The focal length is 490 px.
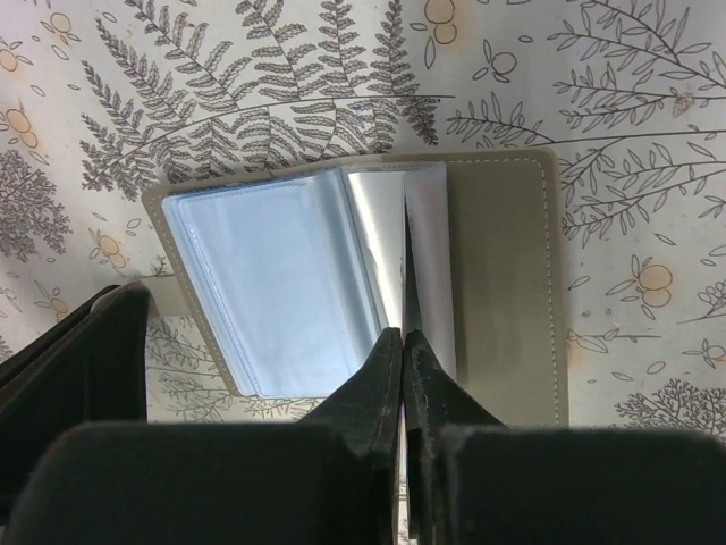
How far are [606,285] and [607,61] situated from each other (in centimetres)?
7.2

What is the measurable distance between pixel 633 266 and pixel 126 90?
193 mm

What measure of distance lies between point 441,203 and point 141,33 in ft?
0.40

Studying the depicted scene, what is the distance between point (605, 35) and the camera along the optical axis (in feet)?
0.42

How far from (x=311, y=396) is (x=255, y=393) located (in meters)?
0.03

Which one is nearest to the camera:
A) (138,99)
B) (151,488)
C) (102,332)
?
(151,488)

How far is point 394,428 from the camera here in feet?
0.25

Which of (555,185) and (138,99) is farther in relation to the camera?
(138,99)

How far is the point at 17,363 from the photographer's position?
20.6 centimetres

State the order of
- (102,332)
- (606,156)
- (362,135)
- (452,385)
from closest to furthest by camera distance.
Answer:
(452,385), (606,156), (362,135), (102,332)

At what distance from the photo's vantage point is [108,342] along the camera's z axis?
22.0 cm

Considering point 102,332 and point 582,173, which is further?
point 102,332

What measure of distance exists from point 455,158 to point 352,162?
0.04 meters

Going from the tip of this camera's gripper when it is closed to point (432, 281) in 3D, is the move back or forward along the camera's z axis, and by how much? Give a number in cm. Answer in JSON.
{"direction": "forward", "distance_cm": 2.5}

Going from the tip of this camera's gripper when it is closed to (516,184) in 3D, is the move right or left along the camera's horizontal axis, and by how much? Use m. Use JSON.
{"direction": "right", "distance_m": 0.037}

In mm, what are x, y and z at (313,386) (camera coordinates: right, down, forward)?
(-21, 50, 217)

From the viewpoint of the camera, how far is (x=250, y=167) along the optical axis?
189 mm

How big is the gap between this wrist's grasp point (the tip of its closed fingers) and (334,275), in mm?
48

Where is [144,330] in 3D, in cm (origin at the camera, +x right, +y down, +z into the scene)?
(-10.0, 2.7, 23.6)

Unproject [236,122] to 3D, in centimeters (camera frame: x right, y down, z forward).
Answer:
(-4.5, -5.4, 18.2)

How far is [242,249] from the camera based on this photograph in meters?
0.20

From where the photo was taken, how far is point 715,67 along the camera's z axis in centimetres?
12.4

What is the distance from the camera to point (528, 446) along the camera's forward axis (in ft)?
0.10

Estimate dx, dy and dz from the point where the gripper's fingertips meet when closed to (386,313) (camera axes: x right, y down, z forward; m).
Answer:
(-0.003, -0.004, 0.043)

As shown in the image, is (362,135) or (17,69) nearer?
(362,135)

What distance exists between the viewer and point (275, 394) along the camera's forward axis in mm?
228

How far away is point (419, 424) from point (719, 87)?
0.12m
